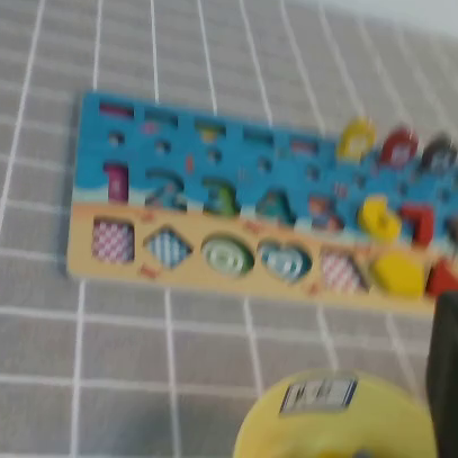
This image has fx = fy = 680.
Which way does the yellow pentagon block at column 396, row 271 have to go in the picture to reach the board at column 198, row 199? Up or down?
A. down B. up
B.
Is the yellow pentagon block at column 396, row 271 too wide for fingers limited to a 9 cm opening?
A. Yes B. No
B.
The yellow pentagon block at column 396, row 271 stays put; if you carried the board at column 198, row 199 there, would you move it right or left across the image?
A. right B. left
A.
